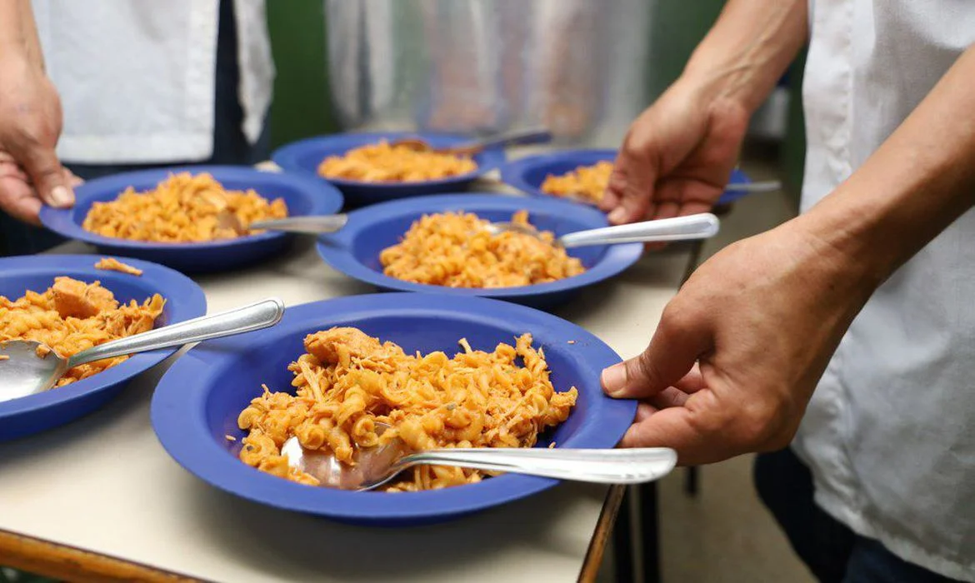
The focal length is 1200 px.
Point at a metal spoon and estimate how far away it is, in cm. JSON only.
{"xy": [482, 458], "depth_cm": 51.0}
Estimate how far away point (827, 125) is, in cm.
74.9
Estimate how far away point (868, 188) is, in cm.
54.3
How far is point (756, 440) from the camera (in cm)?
53.0
